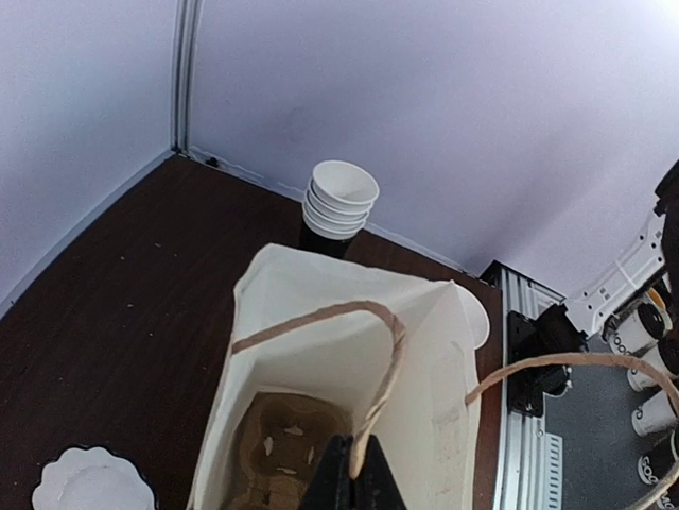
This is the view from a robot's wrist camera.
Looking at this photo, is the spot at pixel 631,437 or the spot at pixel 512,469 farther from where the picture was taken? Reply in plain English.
It would be the spot at pixel 631,437.
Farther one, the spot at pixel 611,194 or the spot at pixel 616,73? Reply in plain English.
That would be the spot at pixel 611,194.
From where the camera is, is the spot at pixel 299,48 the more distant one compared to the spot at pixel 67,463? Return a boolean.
True
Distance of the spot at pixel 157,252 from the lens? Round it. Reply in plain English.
It's about 19 inches away.
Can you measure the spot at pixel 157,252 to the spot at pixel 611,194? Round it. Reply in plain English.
Approximately 30 inches.
